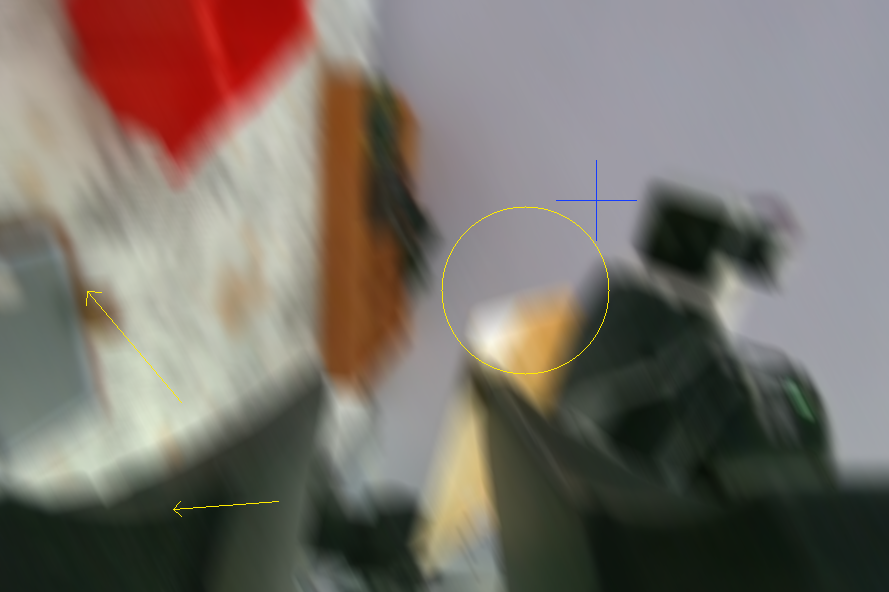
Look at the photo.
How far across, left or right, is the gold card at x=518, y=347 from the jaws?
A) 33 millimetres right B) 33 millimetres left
A
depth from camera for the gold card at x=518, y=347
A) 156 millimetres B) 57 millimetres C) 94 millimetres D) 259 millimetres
A
